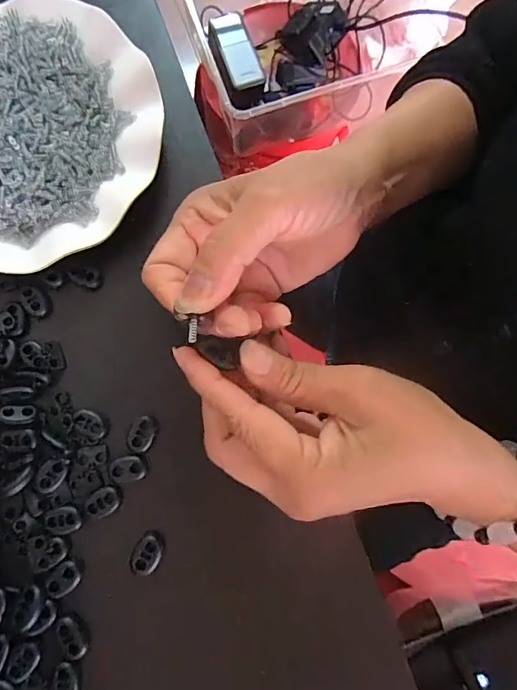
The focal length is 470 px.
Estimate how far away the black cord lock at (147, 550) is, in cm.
25.9
